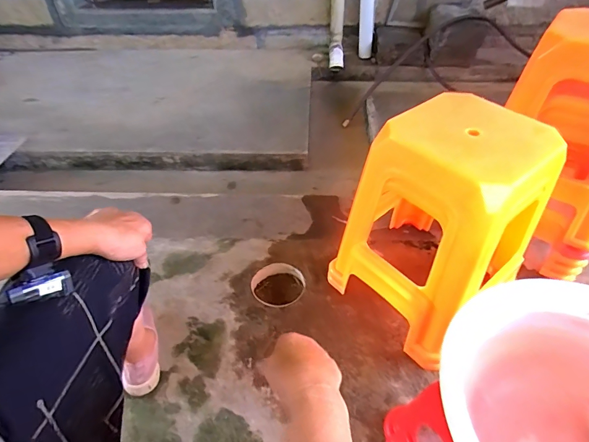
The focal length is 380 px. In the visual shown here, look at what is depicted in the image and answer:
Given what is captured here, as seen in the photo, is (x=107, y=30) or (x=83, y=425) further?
(x=107, y=30)

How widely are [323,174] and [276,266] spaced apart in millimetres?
575

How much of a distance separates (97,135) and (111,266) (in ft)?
4.239

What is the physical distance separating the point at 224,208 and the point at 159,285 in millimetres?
355

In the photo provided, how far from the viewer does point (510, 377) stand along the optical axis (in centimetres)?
57.8

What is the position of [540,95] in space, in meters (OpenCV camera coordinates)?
(0.584, -0.299, 0.902)

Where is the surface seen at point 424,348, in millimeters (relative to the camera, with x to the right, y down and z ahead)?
(304, 300, 892)

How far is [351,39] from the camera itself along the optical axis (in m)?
2.255

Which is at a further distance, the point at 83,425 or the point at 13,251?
the point at 83,425

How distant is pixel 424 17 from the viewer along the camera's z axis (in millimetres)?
2185

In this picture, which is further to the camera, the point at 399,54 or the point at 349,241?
the point at 399,54

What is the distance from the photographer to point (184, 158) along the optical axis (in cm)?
162.9

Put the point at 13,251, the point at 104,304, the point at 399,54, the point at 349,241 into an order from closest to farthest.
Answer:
1. the point at 13,251
2. the point at 104,304
3. the point at 349,241
4. the point at 399,54

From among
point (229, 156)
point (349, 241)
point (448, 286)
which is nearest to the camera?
point (448, 286)

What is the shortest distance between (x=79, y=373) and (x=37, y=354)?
0.186 feet

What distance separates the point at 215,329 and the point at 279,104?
1.200 m

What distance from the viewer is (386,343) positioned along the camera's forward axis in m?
0.970

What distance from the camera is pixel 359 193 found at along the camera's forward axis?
0.863m

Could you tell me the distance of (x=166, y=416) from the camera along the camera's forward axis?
2.807 ft

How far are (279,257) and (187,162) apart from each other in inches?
28.39

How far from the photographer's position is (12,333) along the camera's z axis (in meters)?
0.445

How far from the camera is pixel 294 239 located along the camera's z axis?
122.6 cm

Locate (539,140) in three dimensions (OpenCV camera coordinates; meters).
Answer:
(0.464, -0.152, 0.720)
